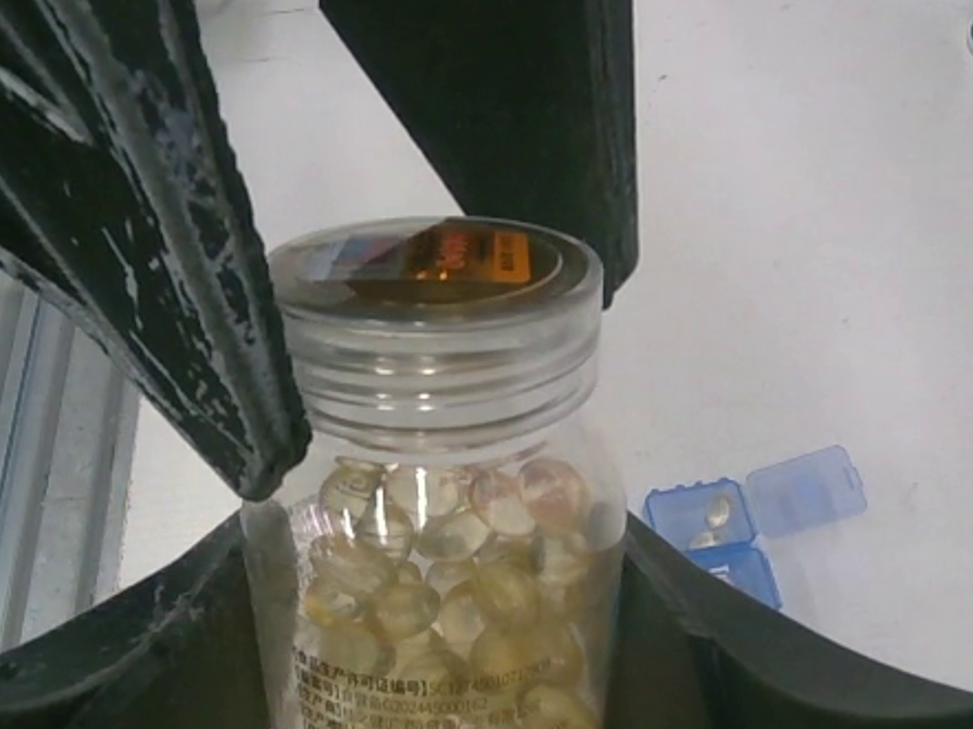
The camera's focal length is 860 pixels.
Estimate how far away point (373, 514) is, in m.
0.094
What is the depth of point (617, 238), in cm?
11.2
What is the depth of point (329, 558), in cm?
9.8
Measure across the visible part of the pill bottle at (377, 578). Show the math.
Real size: about 4.6 cm
Opposite edges: (249, 578), (617, 578)
Size in pixels = 617 - 249 = 368 px
